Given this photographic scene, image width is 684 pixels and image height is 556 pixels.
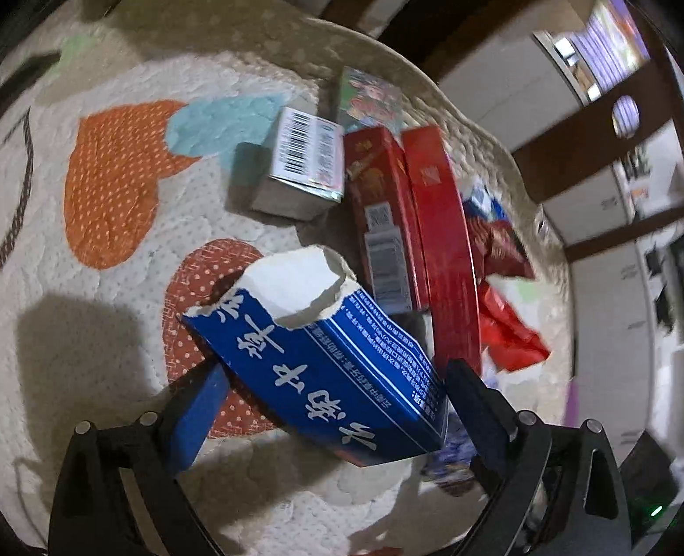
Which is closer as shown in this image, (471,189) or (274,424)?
(274,424)

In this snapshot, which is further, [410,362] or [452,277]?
[452,277]

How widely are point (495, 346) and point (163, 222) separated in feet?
0.787

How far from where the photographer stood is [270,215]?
0.133m

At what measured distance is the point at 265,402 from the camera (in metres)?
0.097

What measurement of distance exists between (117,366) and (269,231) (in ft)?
0.322

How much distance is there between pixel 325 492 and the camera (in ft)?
0.349

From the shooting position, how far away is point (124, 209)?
0.321ft

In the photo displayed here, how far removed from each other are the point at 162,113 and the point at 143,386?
6.12 inches

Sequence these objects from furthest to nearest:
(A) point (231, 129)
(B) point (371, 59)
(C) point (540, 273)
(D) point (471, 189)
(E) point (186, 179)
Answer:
(C) point (540, 273) → (D) point (471, 189) → (B) point (371, 59) → (A) point (231, 129) → (E) point (186, 179)

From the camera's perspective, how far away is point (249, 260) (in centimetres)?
12.2

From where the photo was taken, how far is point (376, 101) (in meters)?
0.177

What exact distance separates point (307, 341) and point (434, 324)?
6.6 cm

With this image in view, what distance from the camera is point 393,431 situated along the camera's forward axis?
0.086 metres

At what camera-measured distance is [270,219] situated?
13.2 cm

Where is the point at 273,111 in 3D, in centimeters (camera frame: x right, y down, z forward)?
(-4.7, -11.5, 15.7)

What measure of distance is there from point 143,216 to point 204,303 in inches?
2.15

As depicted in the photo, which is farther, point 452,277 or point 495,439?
point 452,277

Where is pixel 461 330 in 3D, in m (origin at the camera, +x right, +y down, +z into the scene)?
(0.055, 0.024, 0.113)

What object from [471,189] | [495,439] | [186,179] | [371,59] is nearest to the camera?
[495,439]

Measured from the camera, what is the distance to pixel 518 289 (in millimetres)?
248

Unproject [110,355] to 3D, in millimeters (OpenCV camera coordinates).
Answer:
(-100, 33, 81)
